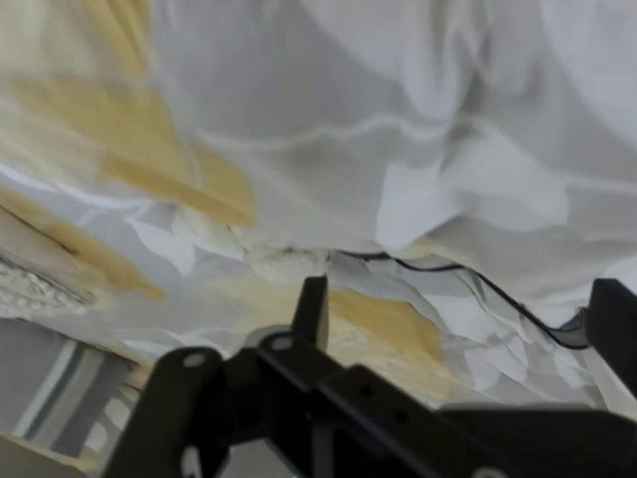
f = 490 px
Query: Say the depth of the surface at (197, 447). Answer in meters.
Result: The camera is 0.090 meters from the surface at (197, 447).
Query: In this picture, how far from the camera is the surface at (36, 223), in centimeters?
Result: Around 67.8 centimeters.
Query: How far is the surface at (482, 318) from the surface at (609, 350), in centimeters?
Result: About 45.5 centimeters.
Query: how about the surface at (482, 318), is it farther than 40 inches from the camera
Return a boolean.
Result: false
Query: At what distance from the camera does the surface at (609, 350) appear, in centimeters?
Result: I'd say 13.9 centimeters.
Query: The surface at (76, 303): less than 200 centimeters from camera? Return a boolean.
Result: true
